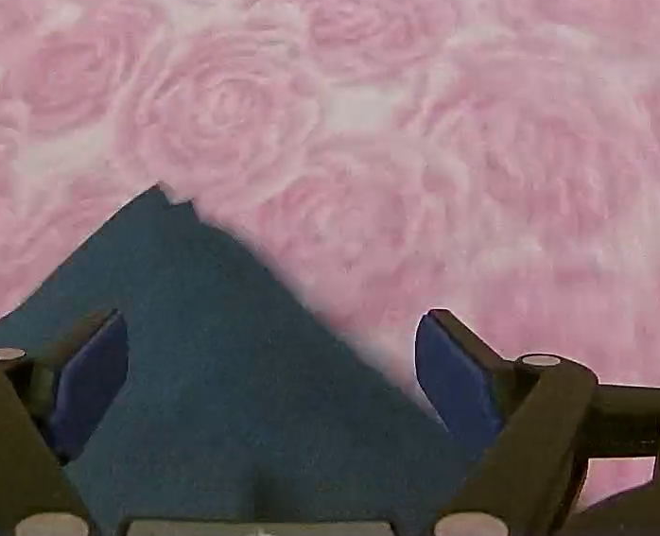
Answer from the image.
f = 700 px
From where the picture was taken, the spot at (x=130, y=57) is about 43 centimeters away.
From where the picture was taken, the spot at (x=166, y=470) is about 26 centimeters away.
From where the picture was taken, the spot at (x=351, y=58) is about 37 centimeters away.
